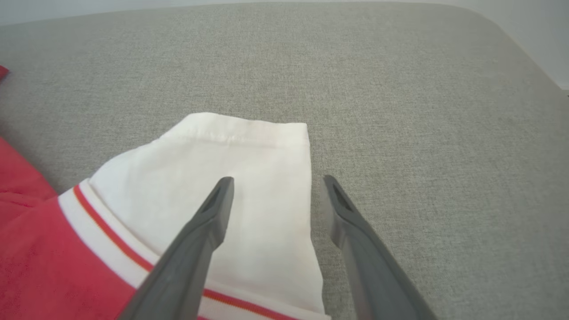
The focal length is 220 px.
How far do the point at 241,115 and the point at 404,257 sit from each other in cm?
14.8

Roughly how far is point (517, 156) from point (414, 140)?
0.083 metres

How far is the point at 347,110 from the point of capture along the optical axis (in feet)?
0.572

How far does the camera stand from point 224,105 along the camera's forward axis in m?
0.174

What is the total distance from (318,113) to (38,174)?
20.1cm

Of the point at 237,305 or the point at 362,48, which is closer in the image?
the point at 237,305

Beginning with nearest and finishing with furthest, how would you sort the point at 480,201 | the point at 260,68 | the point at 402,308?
the point at 402,308
the point at 480,201
the point at 260,68

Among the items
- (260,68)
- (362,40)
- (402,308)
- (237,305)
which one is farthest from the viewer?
(362,40)

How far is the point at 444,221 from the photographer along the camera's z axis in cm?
13.7

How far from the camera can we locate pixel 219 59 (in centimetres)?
20.2

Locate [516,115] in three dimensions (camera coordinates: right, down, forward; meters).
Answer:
(0.202, -0.053, 0.180)

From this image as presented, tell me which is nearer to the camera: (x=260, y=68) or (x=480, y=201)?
(x=480, y=201)

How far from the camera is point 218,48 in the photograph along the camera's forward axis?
0.695 feet

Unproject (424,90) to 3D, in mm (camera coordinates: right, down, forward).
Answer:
(123, -77, 189)

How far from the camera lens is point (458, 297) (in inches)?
4.73

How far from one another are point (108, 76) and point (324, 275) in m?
0.244

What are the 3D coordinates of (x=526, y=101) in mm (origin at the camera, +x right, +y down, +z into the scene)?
(224, -70, 190)

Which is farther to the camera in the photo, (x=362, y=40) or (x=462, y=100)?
(x=362, y=40)

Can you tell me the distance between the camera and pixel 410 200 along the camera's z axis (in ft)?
0.467

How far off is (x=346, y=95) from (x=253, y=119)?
0.080 m

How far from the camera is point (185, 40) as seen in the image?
0.220 metres

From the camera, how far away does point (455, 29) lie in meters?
0.250

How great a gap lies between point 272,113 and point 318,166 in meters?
0.057
